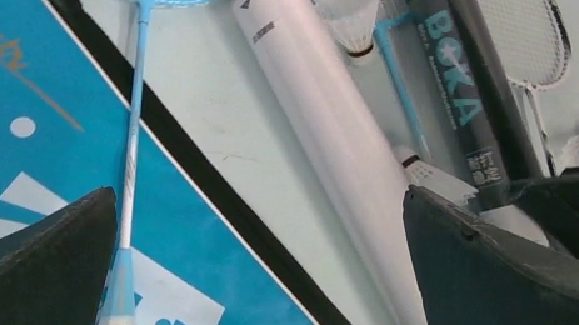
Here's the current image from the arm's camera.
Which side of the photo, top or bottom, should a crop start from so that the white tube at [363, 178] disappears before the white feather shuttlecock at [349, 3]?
Bottom.

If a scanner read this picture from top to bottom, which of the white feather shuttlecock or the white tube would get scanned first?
The white feather shuttlecock.

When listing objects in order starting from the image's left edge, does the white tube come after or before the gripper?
After.

